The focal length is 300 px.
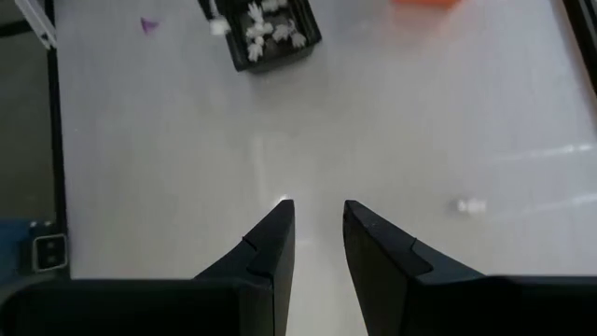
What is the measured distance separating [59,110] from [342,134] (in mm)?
428

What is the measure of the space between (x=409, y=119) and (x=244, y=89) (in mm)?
228

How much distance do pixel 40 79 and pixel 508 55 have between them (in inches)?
27.06

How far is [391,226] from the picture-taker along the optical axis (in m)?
0.085

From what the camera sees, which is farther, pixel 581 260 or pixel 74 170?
pixel 74 170

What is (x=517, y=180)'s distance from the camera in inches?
14.69

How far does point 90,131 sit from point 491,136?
55.6 cm

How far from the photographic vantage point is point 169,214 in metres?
0.418

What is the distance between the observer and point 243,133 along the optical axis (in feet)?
1.384

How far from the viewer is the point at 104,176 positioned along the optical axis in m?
0.436

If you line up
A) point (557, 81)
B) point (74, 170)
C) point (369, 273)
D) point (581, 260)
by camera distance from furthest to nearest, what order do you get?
point (74, 170) > point (557, 81) > point (581, 260) > point (369, 273)

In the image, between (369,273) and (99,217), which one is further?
(99,217)

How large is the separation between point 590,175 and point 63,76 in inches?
29.06

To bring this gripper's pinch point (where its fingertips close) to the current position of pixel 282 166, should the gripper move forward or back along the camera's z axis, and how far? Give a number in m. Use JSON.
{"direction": "forward", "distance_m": 0.300}

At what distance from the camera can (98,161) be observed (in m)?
0.441

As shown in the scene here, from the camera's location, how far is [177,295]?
35 millimetres

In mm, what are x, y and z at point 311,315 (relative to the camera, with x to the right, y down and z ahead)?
(20, 184, 379)

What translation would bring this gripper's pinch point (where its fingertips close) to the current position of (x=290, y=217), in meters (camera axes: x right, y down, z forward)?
(-0.012, -0.004, -0.017)

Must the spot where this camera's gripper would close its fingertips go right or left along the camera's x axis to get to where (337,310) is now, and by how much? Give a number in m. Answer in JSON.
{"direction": "right", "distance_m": 0.041}

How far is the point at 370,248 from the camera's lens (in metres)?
0.080

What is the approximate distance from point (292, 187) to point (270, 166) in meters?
0.041

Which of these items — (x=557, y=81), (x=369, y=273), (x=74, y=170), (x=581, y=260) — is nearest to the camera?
(x=369, y=273)

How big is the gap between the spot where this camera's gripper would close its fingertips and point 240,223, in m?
0.312

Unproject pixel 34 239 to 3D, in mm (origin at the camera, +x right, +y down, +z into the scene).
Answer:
(-329, 90, 381)

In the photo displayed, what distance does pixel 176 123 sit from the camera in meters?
0.435

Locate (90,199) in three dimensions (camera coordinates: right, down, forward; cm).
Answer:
(-29.3, 4.4, 43.3)

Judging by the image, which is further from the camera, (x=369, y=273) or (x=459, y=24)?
(x=459, y=24)
